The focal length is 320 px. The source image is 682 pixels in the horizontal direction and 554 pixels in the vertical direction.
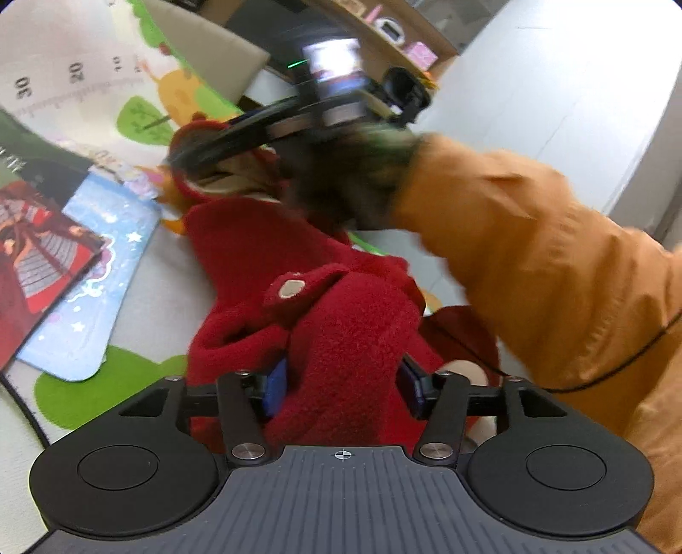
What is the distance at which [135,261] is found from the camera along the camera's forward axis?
207mm

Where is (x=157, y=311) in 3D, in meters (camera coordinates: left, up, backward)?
(0.125, -0.020, -0.190)

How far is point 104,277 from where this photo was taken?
173 mm

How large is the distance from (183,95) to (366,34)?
1552 mm

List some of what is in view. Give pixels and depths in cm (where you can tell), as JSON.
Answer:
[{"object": "blue picture book", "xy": [98, 273], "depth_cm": 17.1}, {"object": "red-covered book", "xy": [39, 256]}, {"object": "red fleece hooded garment", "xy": [256, 256]}]

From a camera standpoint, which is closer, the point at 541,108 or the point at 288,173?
the point at 288,173

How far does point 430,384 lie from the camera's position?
97mm

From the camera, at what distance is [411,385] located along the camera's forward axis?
102 mm

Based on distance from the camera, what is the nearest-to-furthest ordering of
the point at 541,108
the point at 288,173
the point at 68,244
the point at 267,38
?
the point at 68,244 < the point at 288,173 < the point at 541,108 < the point at 267,38

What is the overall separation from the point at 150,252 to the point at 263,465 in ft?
0.758

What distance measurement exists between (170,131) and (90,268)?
1.447 feet

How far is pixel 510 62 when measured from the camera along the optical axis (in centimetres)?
120.2

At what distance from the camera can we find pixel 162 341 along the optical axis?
0.175 meters

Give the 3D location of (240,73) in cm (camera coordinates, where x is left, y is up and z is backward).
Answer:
(44.5, 91.5, -113.0)

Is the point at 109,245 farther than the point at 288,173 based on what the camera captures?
No

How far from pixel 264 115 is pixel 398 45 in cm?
201.3

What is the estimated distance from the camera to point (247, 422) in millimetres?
72

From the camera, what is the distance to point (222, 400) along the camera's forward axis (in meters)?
0.081
